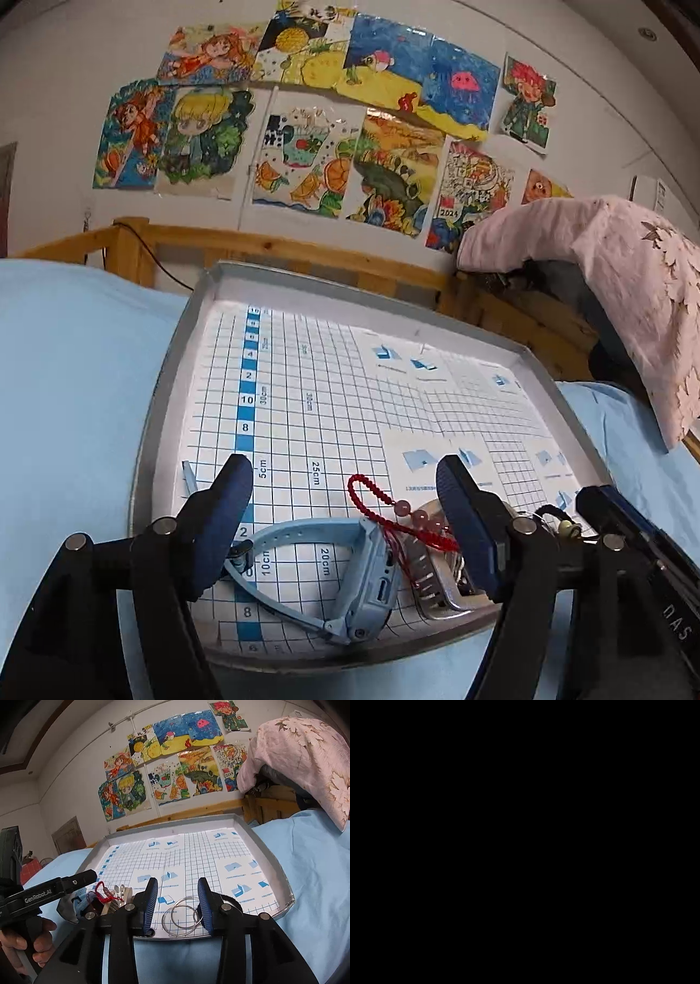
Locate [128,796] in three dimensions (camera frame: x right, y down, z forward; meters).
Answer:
(-0.406, -0.437, 1.036)

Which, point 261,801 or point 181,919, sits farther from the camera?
point 261,801

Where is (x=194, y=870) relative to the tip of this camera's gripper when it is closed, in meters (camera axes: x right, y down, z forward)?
(0.028, -0.001, 0.081)

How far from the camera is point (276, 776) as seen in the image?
0.340m

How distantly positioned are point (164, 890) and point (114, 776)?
1.191 meters

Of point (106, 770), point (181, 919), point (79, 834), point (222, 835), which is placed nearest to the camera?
point (181, 919)

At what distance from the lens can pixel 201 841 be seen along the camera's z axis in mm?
279

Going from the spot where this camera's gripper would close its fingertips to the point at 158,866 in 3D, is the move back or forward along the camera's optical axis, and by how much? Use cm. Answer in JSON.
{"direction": "forward", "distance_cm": 10.7}

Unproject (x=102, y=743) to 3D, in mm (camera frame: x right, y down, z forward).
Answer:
(-730, -1019, 872)

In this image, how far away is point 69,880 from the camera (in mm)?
116

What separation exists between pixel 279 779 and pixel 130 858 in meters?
0.550

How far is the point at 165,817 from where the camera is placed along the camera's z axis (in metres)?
1.023

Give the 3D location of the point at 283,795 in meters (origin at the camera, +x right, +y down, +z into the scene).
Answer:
(0.477, -0.233, 0.423)

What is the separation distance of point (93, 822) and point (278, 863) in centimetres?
149.2

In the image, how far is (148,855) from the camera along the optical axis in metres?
0.270

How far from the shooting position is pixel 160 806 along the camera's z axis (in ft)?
3.351

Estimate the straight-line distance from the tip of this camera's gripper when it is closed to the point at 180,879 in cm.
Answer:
7.3

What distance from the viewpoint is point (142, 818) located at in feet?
3.573

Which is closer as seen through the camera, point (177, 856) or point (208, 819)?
point (177, 856)

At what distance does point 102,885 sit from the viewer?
21.9 cm

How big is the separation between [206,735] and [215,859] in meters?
1.015

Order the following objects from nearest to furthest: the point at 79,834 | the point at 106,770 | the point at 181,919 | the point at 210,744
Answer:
the point at 181,919 < the point at 210,744 < the point at 106,770 < the point at 79,834

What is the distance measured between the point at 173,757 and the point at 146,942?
1.074 m

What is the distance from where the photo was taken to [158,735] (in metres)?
0.788

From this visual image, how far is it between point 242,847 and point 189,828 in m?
0.135

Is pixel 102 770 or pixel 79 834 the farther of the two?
pixel 79 834

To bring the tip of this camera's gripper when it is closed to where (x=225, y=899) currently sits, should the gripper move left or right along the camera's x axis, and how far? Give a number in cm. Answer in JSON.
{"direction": "right", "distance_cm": 6.0}
